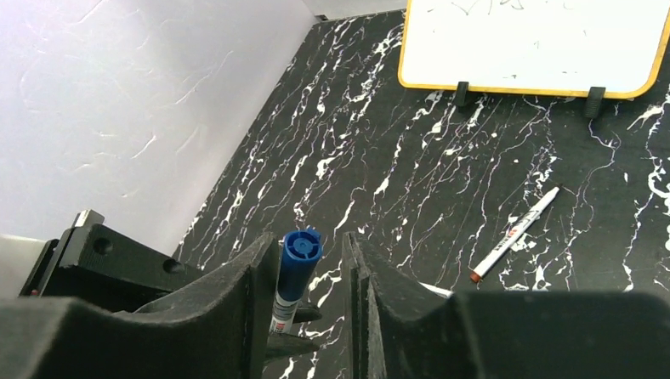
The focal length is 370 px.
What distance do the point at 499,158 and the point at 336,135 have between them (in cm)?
26.8

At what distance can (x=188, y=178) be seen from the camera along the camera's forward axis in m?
0.740

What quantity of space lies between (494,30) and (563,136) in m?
0.154

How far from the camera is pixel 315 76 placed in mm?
741

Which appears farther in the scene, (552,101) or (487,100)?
(487,100)

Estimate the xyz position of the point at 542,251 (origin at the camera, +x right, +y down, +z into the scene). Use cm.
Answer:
(20.4, 6.1, 36.3)

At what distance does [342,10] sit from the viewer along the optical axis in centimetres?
81.0

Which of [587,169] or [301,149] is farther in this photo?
[301,149]

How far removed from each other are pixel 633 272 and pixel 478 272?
127 millimetres

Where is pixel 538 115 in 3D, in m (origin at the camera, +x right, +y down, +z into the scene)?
(0.241, -0.088, 0.439)

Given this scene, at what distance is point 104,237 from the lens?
0.163 m

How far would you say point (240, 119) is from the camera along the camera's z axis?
78.7 centimetres

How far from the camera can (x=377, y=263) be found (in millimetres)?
104

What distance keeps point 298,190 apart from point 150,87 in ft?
1.099

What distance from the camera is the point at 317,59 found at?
2.524 feet

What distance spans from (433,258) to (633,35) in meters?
0.297

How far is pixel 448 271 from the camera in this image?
404 mm

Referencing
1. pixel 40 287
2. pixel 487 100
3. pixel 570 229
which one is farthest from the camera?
pixel 487 100

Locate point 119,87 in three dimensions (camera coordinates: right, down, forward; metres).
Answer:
(-0.368, -0.175, 0.623)

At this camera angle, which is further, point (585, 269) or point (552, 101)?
point (552, 101)

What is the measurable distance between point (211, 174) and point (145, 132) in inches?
5.78

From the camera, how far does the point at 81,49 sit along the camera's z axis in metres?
0.574

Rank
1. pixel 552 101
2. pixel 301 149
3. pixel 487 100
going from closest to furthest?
pixel 552 101 < pixel 487 100 < pixel 301 149
